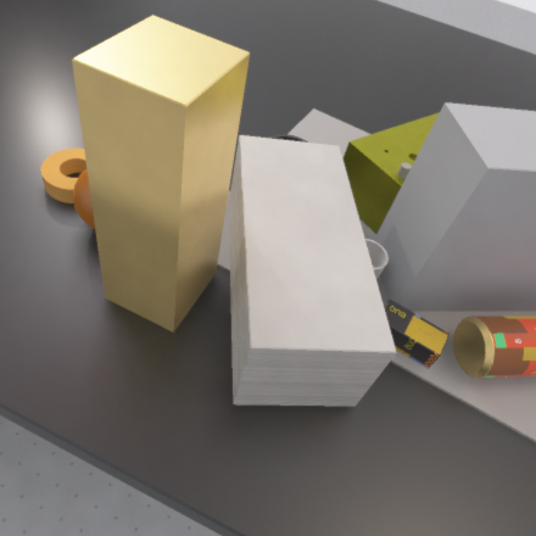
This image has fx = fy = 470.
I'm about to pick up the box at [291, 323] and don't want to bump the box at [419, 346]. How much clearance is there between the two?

About 0.027 m.

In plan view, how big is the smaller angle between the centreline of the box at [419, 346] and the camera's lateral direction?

About 32 deg.

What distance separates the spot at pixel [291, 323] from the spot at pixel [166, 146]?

About 0.140 m.

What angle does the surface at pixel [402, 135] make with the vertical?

About 90 deg.

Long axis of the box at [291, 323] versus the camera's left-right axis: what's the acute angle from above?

About 86 deg.

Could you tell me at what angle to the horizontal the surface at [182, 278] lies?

About 90 deg.

